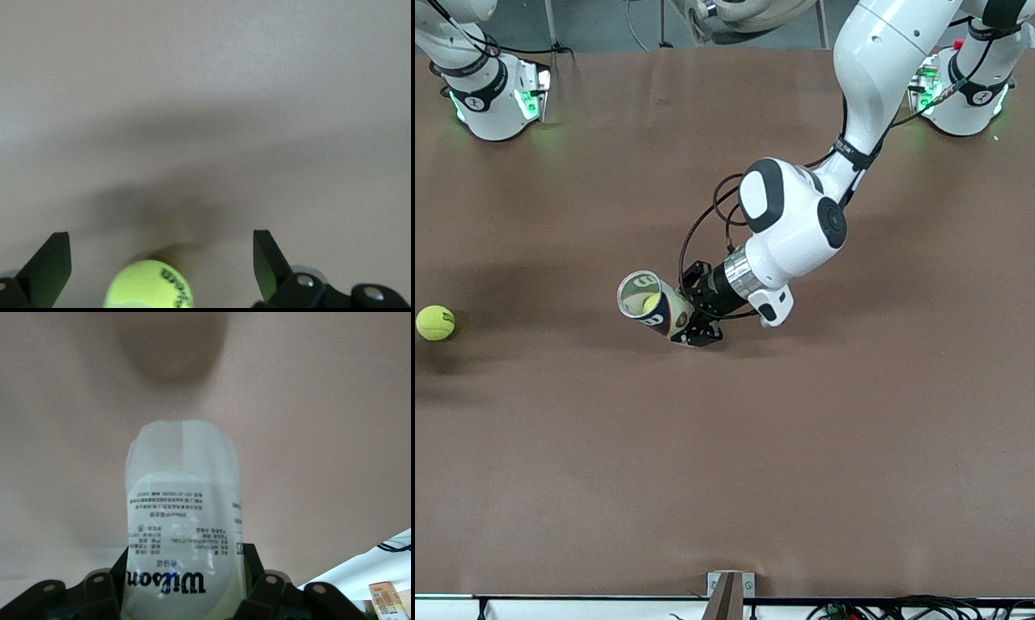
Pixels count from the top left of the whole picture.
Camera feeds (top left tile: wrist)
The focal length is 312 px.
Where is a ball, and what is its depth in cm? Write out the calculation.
Location: (149, 291)
Endpoints: (108, 287), (189, 287)
Span in pixels = 189 - 108 = 81 px
True span ~ 6.3 cm
Depth = focal length * true span / span in pixels = 312 * 6.3 / 81 = 24.3 cm
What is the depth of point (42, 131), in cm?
26.6
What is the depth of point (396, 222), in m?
0.242
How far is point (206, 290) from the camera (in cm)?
26.9
